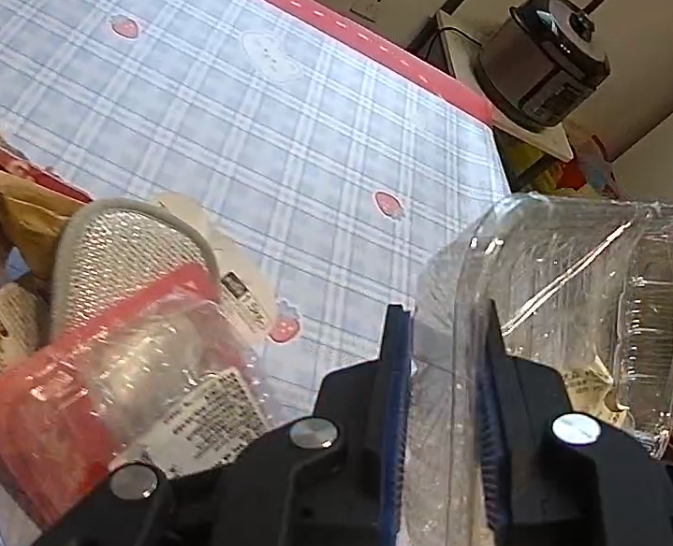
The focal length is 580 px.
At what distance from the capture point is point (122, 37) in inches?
16.62

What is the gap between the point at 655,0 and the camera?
1.354m

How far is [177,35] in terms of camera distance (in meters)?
0.454

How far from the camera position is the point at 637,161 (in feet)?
5.469

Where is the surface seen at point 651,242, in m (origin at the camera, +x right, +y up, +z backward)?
(0.095, 0.007, -0.157)

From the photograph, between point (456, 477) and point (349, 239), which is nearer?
point (456, 477)

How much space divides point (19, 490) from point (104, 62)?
0.312 m

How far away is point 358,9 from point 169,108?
4.021 ft

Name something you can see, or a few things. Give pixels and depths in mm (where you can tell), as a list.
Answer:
- red plastic-wrapped tray (129,387): 236 mm
- plaid table (82,50): 394 mm
- clear plastic clamshell box (569,303)

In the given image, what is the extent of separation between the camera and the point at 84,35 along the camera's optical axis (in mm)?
402

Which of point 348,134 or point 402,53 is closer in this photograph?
point 348,134

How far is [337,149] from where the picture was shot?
1.602ft

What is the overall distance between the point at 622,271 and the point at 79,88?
0.380 meters

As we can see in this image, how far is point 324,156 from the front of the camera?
477 millimetres

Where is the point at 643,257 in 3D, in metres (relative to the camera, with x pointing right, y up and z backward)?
(0.091, 0.002, -0.156)

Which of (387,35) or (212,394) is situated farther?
(387,35)

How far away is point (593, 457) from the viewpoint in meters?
0.070

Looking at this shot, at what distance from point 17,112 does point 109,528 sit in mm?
366
